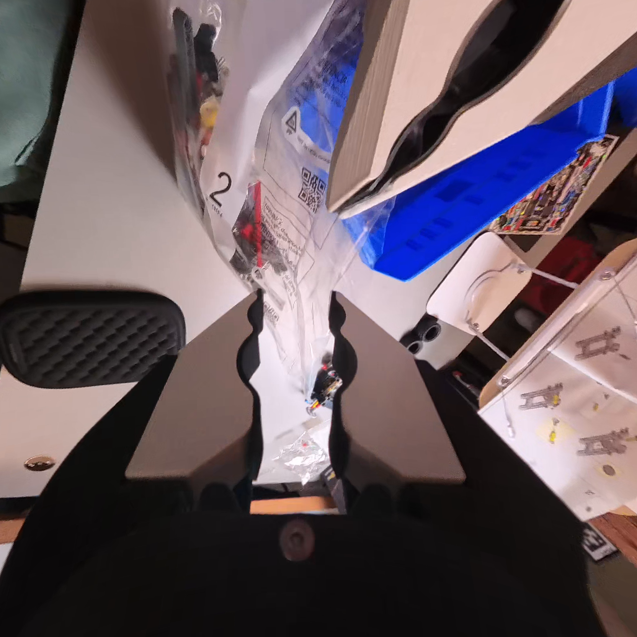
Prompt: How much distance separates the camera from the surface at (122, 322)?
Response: 13.2in

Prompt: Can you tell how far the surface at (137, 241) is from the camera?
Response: 12.5in

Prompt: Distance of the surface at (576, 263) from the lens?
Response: 61.3in

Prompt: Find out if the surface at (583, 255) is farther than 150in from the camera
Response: nope

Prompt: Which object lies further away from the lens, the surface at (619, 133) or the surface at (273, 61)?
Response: the surface at (619, 133)

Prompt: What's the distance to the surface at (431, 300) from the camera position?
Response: 22.5in

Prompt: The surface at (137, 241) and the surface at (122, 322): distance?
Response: 3.7in

